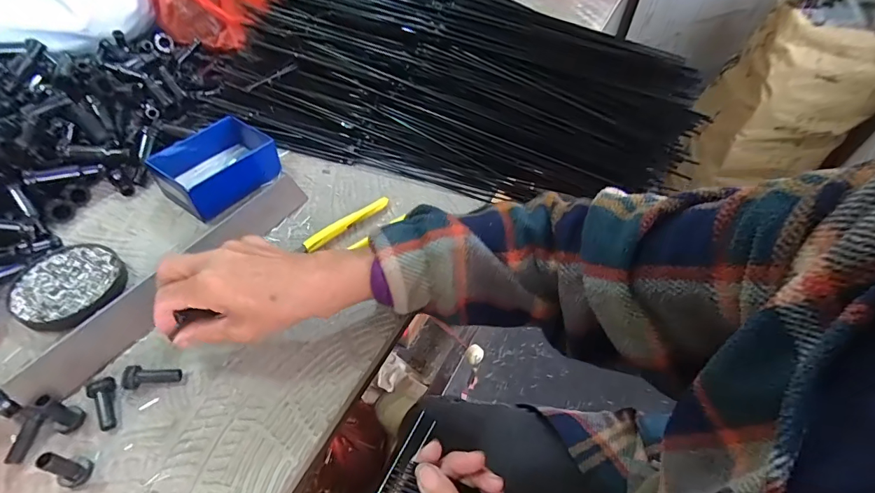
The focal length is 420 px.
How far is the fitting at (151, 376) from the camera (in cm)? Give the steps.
Endpoints: (121, 377), (182, 377)
True size ~ 4.7 cm
Size in the image = 182 - 121 = 61 px
Depth = focal length * true size / size in the image = 420 * 4.7 / 61 = 32.4 cm
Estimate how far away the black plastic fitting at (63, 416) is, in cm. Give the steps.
Endpoints: (35, 403), (84, 422)
True size ~ 3.7 cm
Size in the image = sqrt((84 - 35)**2 + (422 - 403)**2) = 53 px
Depth = focal length * true size / size in the image = 420 * 3.7 / 53 = 29.3 cm
